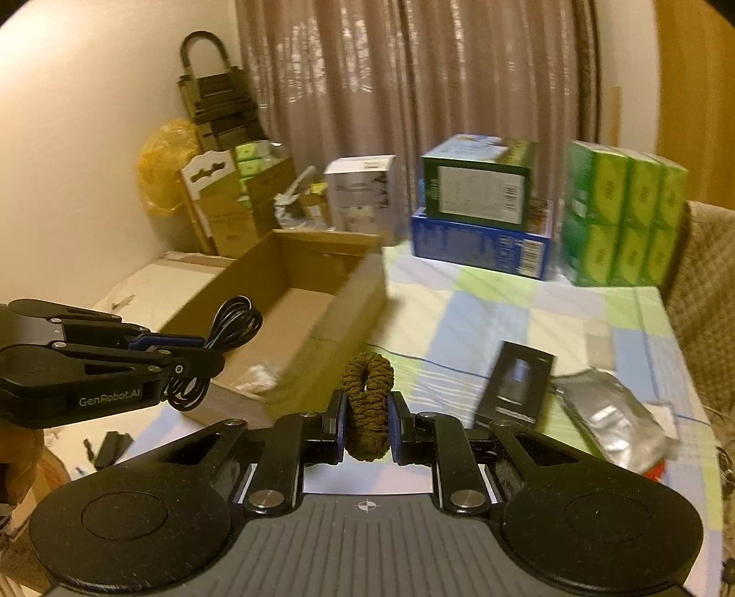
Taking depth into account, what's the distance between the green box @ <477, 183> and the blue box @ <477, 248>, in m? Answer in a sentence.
The 3D distance between the green box @ <477, 183> and the blue box @ <477, 248> comes to 0.130 m.
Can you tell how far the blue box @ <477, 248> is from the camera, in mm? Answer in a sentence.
The distance from the camera to the blue box @ <477, 248> is 628 mm.
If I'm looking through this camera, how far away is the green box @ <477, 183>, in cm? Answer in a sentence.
The distance from the camera to the green box @ <477, 183> is 55.1 cm.
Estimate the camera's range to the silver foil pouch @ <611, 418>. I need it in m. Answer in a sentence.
The z-distance from the camera to the silver foil pouch @ <611, 418> is 0.309 m.
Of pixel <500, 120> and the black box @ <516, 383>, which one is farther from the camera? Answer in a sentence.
Checking the black box @ <516, 383> against pixel <500, 120>, the farther from the camera turns out to be pixel <500, 120>.
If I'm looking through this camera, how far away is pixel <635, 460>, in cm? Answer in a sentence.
In this image, the depth of pixel <635, 460> is roughly 25.7 cm.
